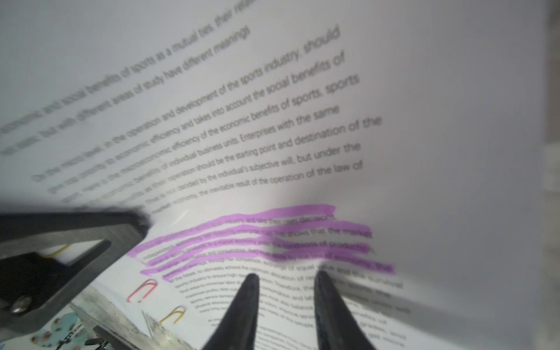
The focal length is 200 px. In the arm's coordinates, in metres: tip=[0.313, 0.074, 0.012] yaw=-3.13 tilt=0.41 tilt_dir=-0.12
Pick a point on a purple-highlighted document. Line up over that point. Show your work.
Purple-highlighted document: at (302, 136)
Going straight down, the gripper lands at: (288, 273)
Error right in the picture ≈ 0.006 m
Error up in the picture ≈ 0.069 m
Picture right, in the arm's axes = (cos(yaw), sin(yaw)) = (cos(-3.13), sin(-3.13)) = (-1.000, -0.012)
Picture up, in the arm's axes = (-sin(yaw), cos(yaw)) = (0.012, -1.000)
Move = error right * picture right + error up * picture up = 0.006 * (-1.000, -0.012) + 0.069 * (0.012, -1.000) = (-0.005, -0.069) m
Goal = tip + move = (0.313, 0.074) + (-0.005, -0.069) = (0.308, 0.005) m
Length of the move = sqrt((-0.005)^2 + (-0.069)^2) = 0.069 m
Lined up already (within 0.02 m)? 0.069 >= 0.02, so no
